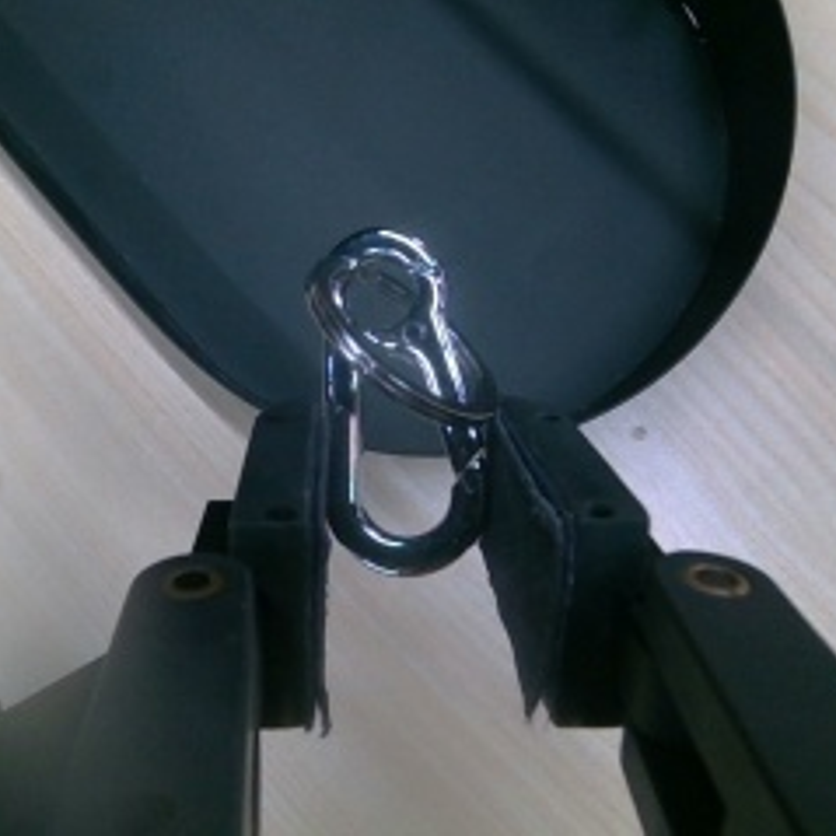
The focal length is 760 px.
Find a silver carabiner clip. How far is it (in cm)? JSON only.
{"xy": [407, 355], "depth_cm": 10.9}
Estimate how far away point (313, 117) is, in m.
0.195
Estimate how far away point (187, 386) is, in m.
0.192
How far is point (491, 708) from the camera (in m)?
0.181
